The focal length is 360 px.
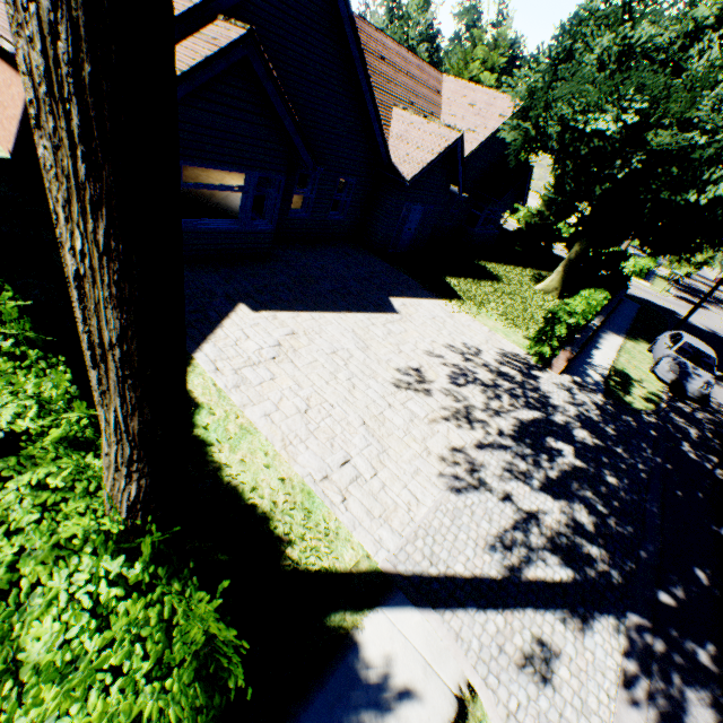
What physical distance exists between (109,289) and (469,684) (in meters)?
5.38

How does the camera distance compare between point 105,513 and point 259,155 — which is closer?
point 105,513

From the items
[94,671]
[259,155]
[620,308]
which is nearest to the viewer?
[94,671]

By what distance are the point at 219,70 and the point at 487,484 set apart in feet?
32.4

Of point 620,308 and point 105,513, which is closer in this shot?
point 105,513

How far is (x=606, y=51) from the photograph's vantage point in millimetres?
14055

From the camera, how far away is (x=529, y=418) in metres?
9.38

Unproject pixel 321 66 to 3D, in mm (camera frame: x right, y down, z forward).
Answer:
(-1174, -8651, 10586)

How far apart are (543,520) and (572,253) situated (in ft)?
56.5

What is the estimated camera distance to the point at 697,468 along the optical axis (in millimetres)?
10219

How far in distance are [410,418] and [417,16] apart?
97561 millimetres

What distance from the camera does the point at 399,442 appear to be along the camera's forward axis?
7133 mm

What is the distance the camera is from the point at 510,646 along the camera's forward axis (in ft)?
15.5

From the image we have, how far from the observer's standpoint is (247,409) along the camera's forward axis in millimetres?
6520

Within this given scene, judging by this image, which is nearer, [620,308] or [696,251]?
[696,251]

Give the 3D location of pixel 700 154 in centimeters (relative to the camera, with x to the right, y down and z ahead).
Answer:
(1245, -760, 1326)

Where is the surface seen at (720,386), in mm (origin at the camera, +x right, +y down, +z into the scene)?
(17146, 1215, 17281)

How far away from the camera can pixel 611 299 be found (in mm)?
19625

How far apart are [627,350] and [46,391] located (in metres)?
20.2

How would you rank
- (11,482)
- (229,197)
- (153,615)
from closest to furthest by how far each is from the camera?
1. (153,615)
2. (11,482)
3. (229,197)

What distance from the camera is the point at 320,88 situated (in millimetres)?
10977

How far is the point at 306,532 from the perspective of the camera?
509cm

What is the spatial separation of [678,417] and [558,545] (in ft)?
33.0
